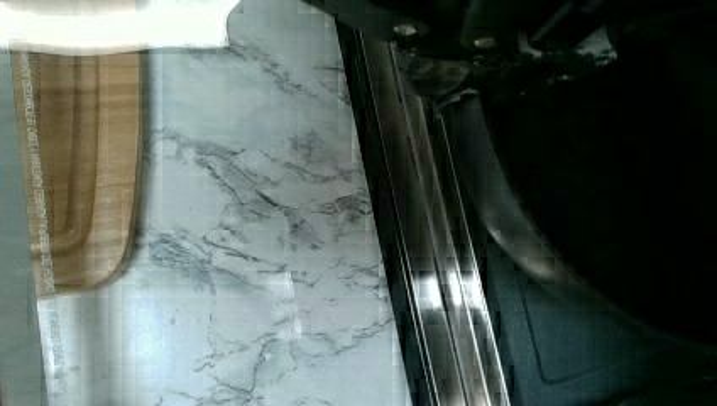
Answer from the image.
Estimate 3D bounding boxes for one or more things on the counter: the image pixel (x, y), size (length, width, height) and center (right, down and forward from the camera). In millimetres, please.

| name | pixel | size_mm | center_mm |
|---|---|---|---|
| wooden cutting board | [78, 119] | [97, 38, 71] | [-103, -17, 198] |

